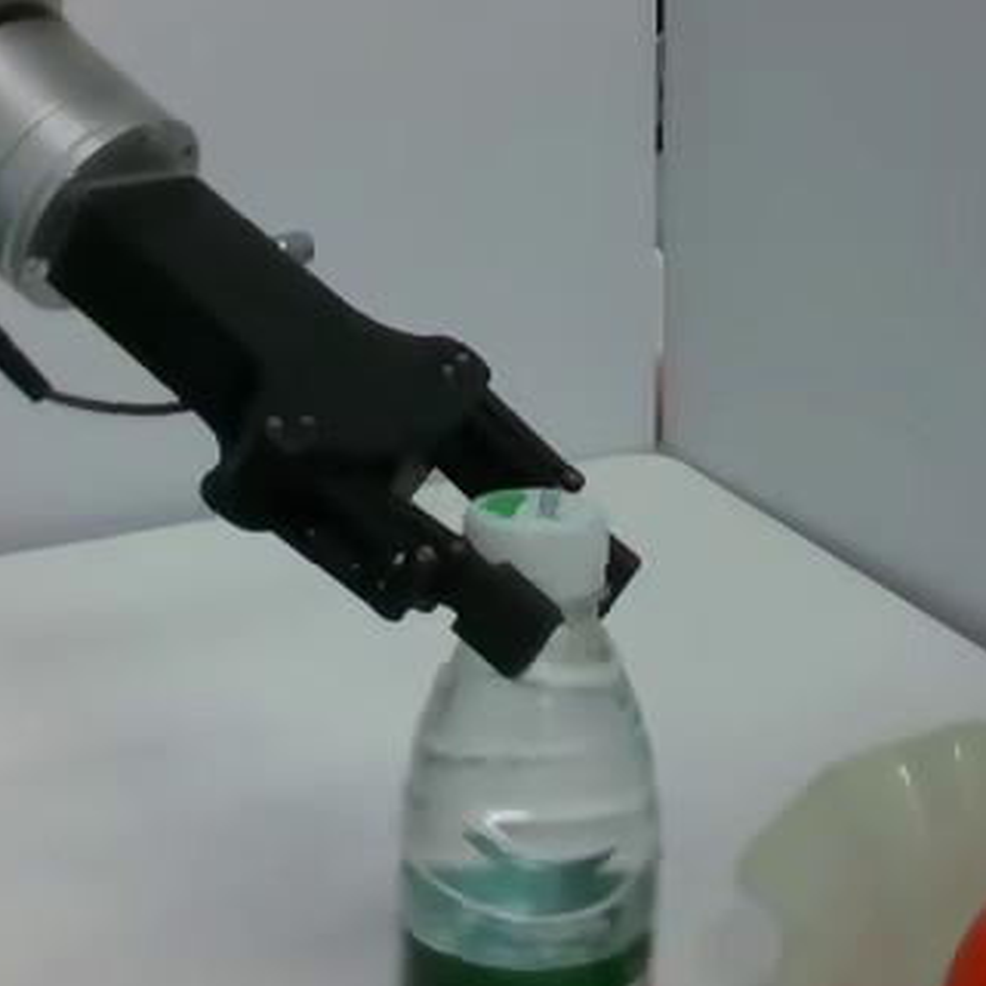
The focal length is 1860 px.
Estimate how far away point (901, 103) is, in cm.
80.7
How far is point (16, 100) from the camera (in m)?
0.458
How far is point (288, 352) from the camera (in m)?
0.443
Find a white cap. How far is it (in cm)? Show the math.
Location: (528, 571)
Endpoints: (472, 546), (608, 546)
Size in pixels = 608 - 472 = 136 px
True size ~ 3.3 cm
Depth = focal length * true size / size in pixels = 1860 * 3.3 / 136 = 45.1 cm
